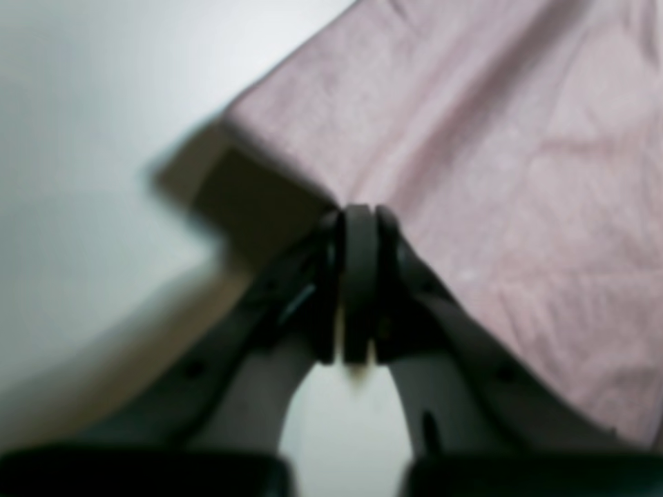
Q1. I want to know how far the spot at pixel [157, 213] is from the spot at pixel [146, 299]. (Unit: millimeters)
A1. Roughly 25 mm in a straight line.

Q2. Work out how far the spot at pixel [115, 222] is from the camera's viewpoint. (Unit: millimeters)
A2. The depth is 107 mm.

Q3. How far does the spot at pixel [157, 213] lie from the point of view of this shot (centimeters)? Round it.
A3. Roughly 11 cm.

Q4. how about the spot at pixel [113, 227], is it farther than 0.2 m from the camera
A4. no

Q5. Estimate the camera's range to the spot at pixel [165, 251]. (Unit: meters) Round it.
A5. The depth is 0.11 m.

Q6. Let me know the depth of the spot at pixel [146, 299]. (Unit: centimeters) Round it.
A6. Its depth is about 11 cm.

